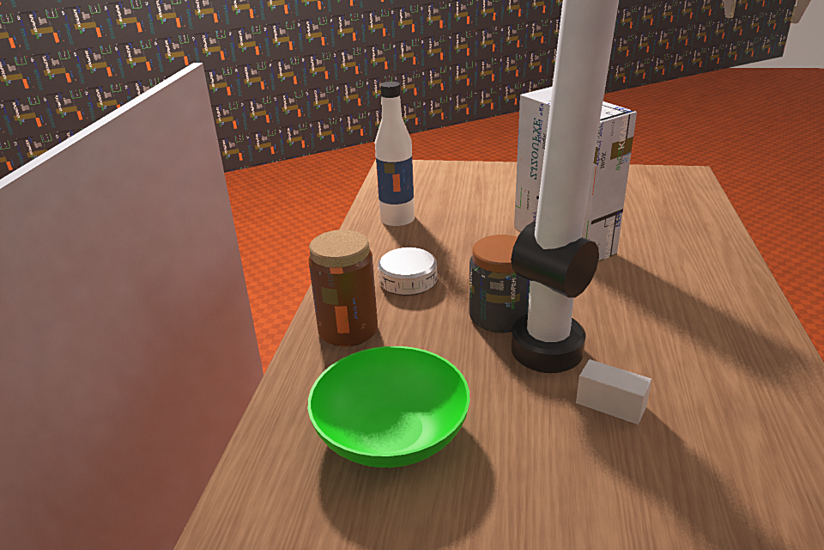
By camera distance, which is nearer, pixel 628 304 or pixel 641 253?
pixel 628 304

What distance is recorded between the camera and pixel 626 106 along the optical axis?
4.25 meters

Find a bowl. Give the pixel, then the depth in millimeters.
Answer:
[389,406], 752 millimeters

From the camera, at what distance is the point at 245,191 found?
3336 millimetres

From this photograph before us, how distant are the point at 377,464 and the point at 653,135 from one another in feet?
11.73

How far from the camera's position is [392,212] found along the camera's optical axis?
3.687 ft

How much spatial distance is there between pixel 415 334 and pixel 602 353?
23.5 centimetres

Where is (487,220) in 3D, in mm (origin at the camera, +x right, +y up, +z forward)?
(128, 93, 1141)

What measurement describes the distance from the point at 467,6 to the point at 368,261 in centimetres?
330.8

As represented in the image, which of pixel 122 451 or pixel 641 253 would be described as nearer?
pixel 641 253

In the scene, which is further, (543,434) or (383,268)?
(383,268)

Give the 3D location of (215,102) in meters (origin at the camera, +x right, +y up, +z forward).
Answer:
(-0.983, 0.863, 3.366)

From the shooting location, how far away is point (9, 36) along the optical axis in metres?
2.85

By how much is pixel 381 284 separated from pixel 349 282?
0.17 metres

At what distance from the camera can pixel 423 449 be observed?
0.63 metres

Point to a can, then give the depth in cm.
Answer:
(408, 271), 94.1 cm

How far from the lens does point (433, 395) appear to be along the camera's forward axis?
0.75 metres

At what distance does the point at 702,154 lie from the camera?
352.3cm

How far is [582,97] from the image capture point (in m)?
0.65
